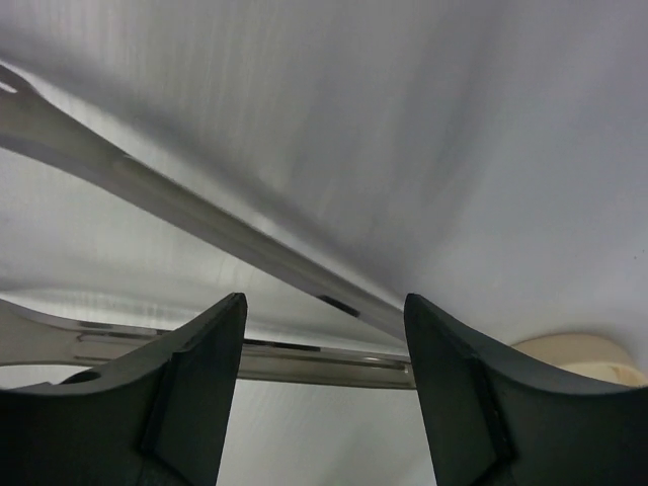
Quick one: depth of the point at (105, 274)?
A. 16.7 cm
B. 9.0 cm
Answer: A.
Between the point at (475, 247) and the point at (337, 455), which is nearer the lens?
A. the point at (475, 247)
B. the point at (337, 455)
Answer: A.
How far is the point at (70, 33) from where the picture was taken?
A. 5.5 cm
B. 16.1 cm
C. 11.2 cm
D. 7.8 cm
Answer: C.
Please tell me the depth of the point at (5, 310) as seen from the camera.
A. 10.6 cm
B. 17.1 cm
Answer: B.
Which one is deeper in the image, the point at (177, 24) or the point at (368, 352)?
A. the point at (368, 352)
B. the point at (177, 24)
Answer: A.
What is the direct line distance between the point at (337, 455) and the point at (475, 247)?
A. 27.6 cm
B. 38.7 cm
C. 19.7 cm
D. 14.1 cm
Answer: C.
